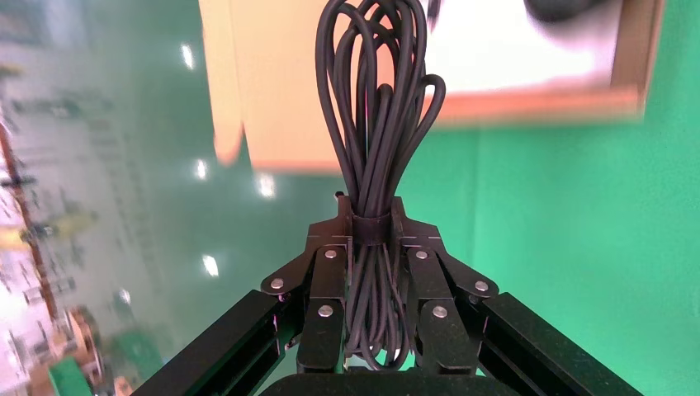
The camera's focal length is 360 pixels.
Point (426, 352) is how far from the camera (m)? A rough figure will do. approx. 0.08 m
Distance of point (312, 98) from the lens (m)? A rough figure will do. approx. 0.35 m
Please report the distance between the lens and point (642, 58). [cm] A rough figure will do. approx. 21 cm
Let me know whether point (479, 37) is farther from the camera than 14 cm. yep
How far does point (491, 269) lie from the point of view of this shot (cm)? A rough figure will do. approx. 31 cm
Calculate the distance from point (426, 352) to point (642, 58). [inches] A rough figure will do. approx. 9 in
